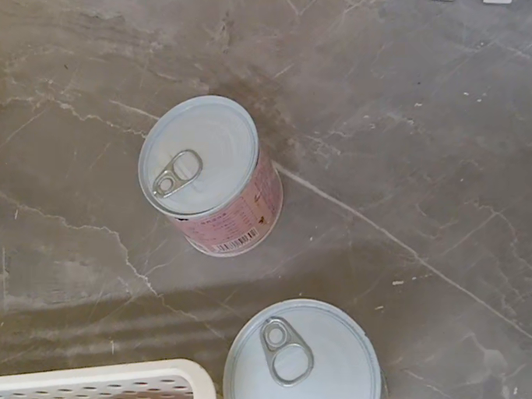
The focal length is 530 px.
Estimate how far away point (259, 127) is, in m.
0.379
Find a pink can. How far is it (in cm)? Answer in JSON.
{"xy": [206, 174], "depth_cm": 30.7}
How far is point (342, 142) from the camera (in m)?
0.355
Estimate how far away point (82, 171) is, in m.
0.417
